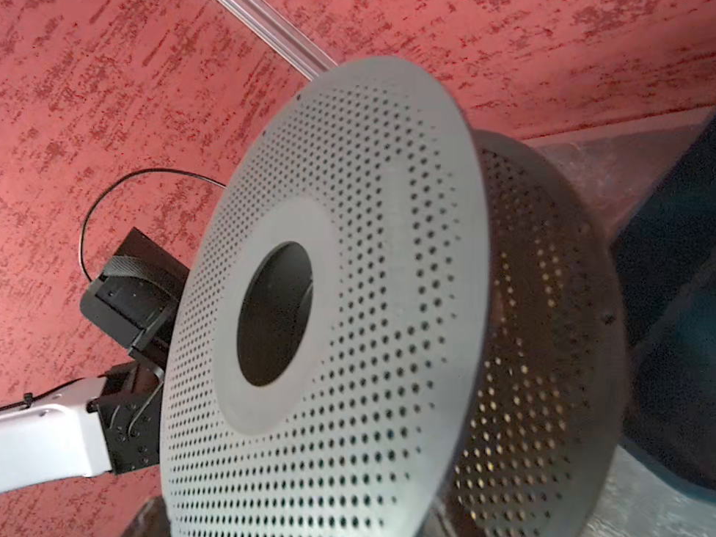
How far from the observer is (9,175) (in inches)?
24.71

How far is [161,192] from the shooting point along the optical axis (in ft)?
2.335

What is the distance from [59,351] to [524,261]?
0.709 metres

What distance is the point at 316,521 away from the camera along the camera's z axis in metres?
0.138

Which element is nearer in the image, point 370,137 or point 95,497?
point 370,137

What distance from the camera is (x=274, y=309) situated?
0.218m

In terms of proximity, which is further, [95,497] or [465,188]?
[95,497]

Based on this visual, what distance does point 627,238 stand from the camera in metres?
0.354

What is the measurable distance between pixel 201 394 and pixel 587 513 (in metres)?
0.149

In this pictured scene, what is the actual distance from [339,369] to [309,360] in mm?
18

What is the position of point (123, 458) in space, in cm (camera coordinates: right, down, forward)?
(-17.5, 13.1, 35.3)

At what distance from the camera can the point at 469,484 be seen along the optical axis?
179mm

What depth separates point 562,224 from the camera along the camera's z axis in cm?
18.0

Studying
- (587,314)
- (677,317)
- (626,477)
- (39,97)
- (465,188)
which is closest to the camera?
(465,188)

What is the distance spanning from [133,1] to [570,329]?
0.742 m

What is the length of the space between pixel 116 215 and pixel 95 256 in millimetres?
64

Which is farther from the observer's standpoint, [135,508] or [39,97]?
[135,508]

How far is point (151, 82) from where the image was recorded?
2.261ft

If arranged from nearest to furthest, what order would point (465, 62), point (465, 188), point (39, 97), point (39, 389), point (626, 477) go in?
point (465, 188) → point (626, 477) → point (465, 62) → point (39, 97) → point (39, 389)

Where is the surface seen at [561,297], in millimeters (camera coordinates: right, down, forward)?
(64, 8, 172)

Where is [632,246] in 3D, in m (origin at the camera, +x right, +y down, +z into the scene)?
(0.177, -0.014, 0.355)

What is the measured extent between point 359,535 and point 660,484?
0.269m

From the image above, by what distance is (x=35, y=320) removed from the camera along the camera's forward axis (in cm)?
66.1
